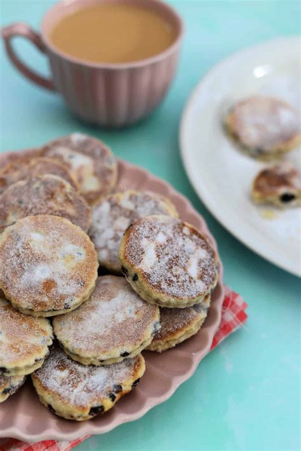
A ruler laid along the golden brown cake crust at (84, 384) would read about 6.3 centimetres.
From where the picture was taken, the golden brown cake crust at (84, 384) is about 44.6 centimetres away.
